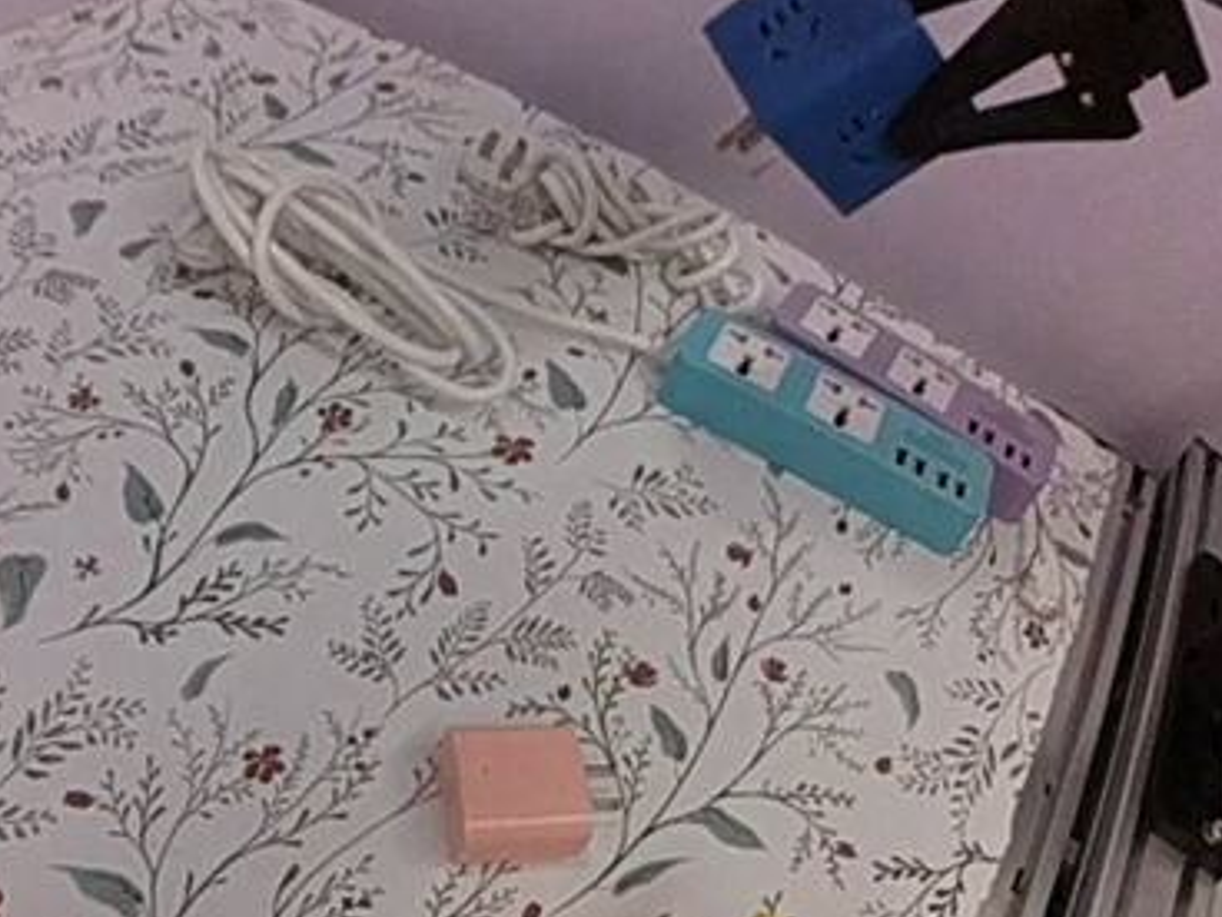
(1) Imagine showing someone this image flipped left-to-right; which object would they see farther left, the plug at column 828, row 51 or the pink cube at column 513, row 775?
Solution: The plug.
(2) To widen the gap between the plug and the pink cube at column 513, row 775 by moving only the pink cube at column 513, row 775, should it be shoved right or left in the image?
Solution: Left.
